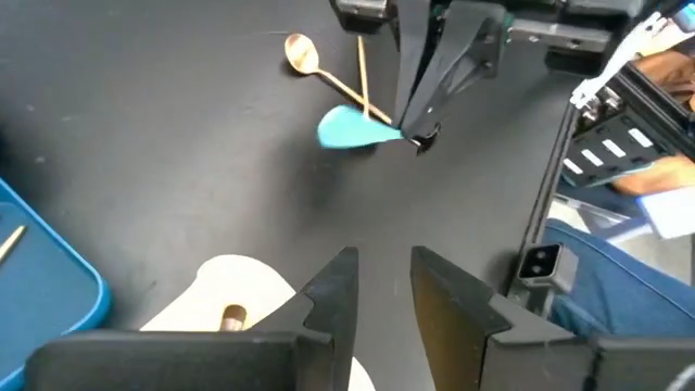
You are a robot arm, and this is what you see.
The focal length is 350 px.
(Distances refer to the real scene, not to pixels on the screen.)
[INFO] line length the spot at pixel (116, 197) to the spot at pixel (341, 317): 27 cm
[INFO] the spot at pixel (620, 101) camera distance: 62 cm
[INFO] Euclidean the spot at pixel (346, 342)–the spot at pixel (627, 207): 120 cm
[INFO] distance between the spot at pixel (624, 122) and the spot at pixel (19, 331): 83 cm
